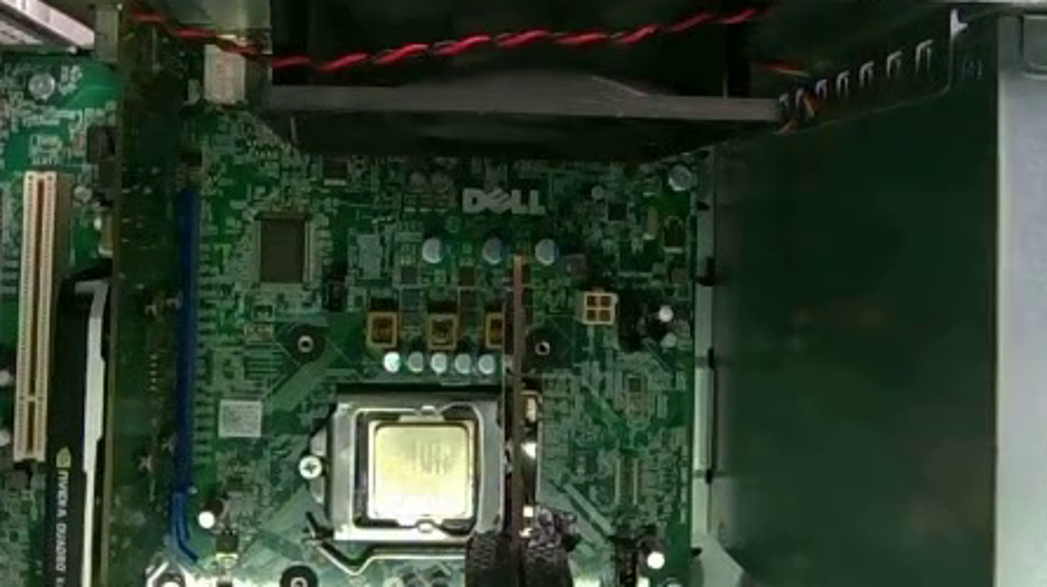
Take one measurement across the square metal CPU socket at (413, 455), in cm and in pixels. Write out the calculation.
Physical size ≈ 4.6 cm
Opposite edges: (413, 393), (413, 541)
Apparent size = 541 − 393 = 148 px
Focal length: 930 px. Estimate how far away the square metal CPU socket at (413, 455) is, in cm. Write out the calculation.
Depth = focal length × physical size / apparent size = 930 × 4.6 / 148 = 28.9 cm
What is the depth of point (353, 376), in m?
0.29
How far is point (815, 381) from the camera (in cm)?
23.2
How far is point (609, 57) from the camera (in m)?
0.16
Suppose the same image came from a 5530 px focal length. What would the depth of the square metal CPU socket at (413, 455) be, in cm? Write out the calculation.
Depth = focal length × physical size / apparent size = 5530 × 4.6 / 148 = 171.9 cm
